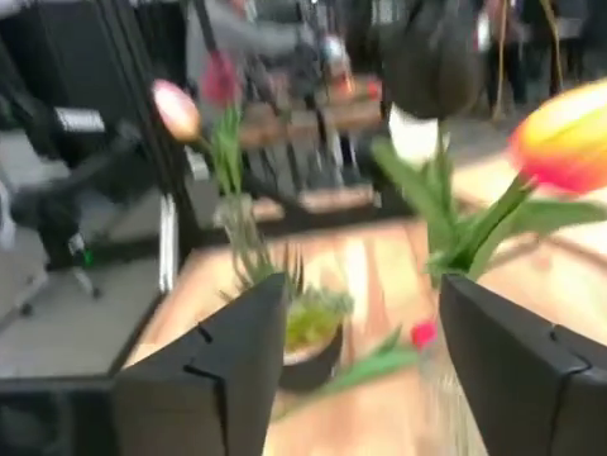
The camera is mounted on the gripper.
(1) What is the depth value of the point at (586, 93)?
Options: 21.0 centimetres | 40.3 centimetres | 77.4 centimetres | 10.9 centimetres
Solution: 10.9 centimetres
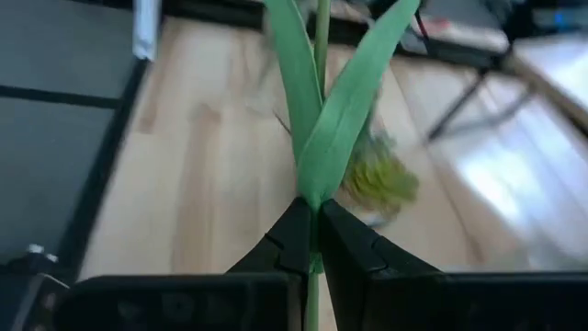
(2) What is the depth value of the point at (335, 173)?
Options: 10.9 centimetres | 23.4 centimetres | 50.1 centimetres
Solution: 10.9 centimetres
